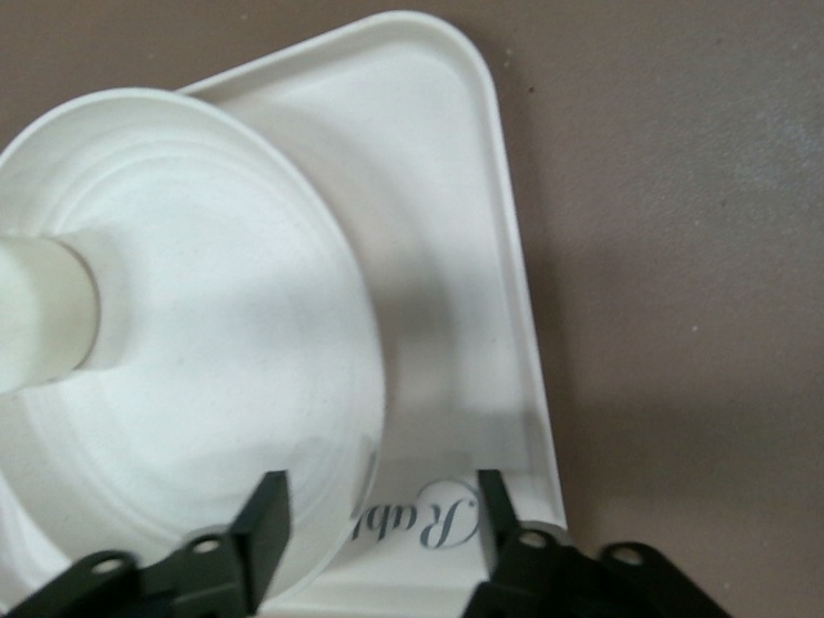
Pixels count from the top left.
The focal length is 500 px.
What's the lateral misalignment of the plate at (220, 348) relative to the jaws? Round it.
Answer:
left by 7 centimetres
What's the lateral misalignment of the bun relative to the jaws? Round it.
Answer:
left by 14 centimetres
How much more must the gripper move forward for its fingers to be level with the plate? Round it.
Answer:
4 centimetres
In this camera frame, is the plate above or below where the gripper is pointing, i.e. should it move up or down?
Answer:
up
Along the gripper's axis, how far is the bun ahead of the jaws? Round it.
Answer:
4 centimetres
